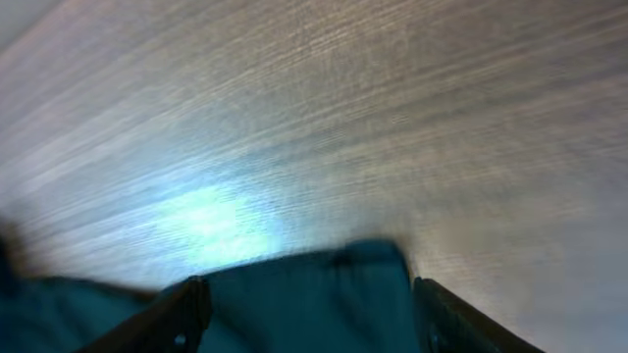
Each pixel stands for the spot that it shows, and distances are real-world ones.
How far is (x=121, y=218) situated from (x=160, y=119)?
0.086 meters

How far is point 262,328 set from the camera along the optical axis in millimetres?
190

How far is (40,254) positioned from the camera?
29.4 centimetres

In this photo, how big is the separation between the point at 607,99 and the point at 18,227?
462mm

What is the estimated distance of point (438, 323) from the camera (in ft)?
0.254

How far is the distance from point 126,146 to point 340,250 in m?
0.196

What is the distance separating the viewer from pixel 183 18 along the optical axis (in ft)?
0.791

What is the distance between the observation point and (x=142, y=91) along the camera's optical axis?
0.253 metres

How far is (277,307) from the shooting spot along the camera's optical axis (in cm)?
18.7

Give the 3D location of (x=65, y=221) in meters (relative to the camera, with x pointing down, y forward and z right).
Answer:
(0.041, 0.283, -0.221)

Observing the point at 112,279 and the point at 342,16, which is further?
the point at 112,279

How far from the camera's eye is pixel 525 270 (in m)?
0.140

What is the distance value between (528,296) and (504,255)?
0.063ft

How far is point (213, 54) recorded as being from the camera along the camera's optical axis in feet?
0.738

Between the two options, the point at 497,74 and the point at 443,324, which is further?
the point at 497,74

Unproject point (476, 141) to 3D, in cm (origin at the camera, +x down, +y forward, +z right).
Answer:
(-1.6, 15.2, 7.9)

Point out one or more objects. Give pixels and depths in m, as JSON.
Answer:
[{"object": "garment", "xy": [314, 279], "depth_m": 0.178}]

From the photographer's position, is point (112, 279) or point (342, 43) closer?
point (342, 43)
